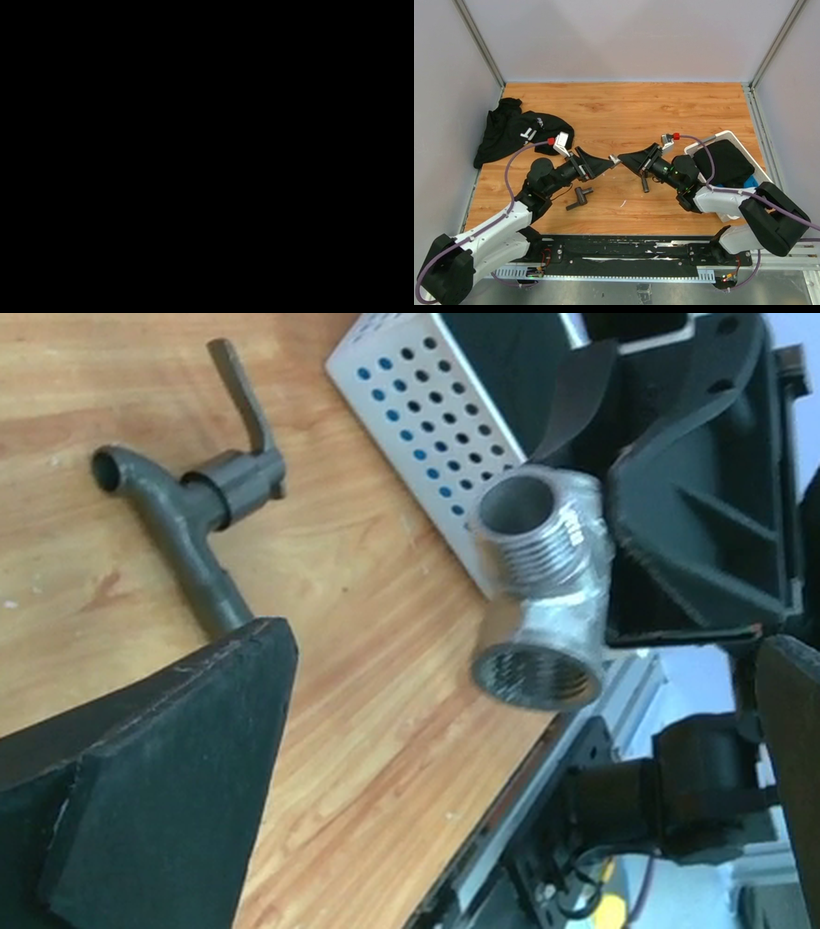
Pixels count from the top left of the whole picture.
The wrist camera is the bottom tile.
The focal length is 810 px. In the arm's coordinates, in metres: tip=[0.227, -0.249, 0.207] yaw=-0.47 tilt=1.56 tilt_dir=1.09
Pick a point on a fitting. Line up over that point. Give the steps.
Fitting: pixel (541, 582)
Going straight down, the gripper lands at: (522, 649)
Gap right in the picture ≈ -0.009 m, ignoring height (the point only appears right of the landing spot because of the viewpoint)
Gap up in the picture ≈ 0.007 m
Picture right, in the arm's axes = (cos(yaw), sin(yaw)) = (cos(-0.47), sin(-0.47)) = (0.892, -0.453)
Picture up, in the arm's axes = (-sin(yaw), cos(yaw)) = (0.453, 0.892)
Move = gap right × picture right + gap up × picture up = -0.009 × (0.892, -0.453) + 0.007 × (0.453, 0.892) = (-0.005, 0.010) m
Target = tip + move = (0.227, -0.249) + (-0.005, 0.010) = (0.222, -0.239) m
Length of the move = √((-0.005)² + 0.010²) = 0.011 m
Lined up already (within 0.02 m)? 0.011 < 0.02, so yes
